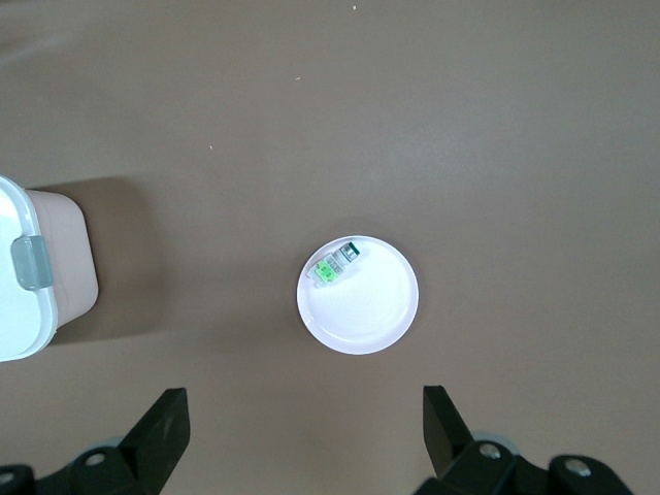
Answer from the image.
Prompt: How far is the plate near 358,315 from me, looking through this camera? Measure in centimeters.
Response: approximately 62.6 cm

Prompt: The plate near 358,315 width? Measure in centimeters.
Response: approximately 18.3 cm

